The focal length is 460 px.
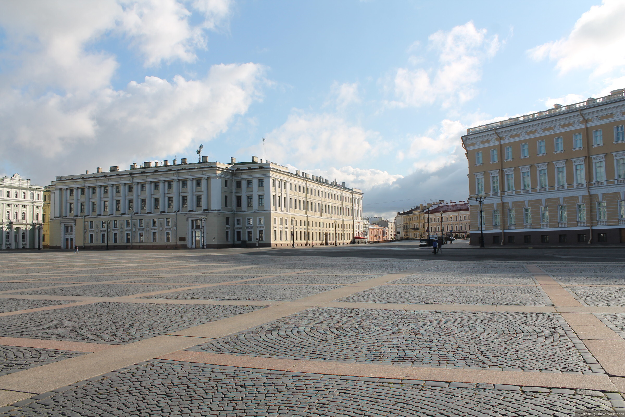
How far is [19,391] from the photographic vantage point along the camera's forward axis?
4.91 meters

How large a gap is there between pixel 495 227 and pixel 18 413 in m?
57.5

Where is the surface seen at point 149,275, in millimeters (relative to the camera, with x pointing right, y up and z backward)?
(-7113, -2935, -19969)

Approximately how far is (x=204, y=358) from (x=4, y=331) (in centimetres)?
456

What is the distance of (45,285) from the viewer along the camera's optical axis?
1625 centimetres

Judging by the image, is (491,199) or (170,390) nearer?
(170,390)

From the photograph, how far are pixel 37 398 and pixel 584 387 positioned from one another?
18.5ft

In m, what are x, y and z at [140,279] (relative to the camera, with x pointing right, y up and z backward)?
(-6.85, -2.82, -18.25)

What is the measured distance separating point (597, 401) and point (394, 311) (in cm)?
532

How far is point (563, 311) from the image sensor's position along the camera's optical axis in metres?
9.10

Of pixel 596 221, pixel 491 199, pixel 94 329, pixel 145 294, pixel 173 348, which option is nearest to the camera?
pixel 173 348

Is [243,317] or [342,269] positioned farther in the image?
[342,269]

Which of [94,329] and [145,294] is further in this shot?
[145,294]

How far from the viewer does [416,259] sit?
29938 millimetres

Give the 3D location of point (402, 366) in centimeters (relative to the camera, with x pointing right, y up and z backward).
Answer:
(110, -194, -564)

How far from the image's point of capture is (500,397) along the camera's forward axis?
4.57m

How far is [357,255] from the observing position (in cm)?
3800

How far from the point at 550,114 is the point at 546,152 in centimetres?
421

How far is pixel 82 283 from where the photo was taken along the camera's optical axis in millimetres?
16875

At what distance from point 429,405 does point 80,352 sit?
194 inches

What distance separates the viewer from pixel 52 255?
177 feet

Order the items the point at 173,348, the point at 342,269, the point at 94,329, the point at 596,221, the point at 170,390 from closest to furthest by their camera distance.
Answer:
1. the point at 170,390
2. the point at 173,348
3. the point at 94,329
4. the point at 342,269
5. the point at 596,221

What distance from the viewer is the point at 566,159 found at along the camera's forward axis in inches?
1946
